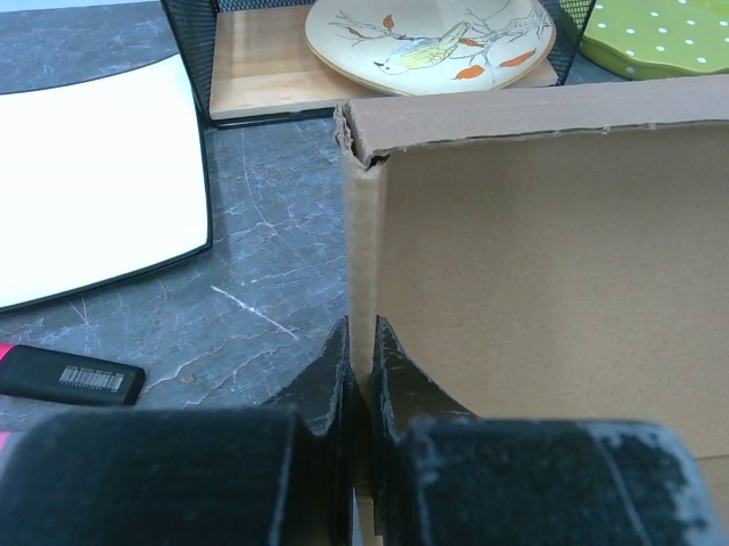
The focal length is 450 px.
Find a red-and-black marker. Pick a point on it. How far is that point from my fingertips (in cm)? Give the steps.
Where the fingertips would meet: at (366, 330), depth: about 14.9 cm
Red-and-black marker: at (39, 374), depth: about 23.4 cm
Forward = object depth - fingertip depth = 23.4 - 14.9 = 8.5 cm
Right of the fingertips: about -17.4 cm
Down from the fingertips: about 3.5 cm
Total distance = sqrt(forward^2 + right^2 + down^2) = sqrt(8.5^2 + (-17.4)^2 + 3.5^2) = 19.7 cm
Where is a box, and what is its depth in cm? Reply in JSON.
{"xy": [538, 245], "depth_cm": 17.7}
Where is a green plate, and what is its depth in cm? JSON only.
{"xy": [636, 39], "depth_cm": 40.2}
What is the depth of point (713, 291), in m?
0.189
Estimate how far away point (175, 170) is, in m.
0.310
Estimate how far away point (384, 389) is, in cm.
9.0
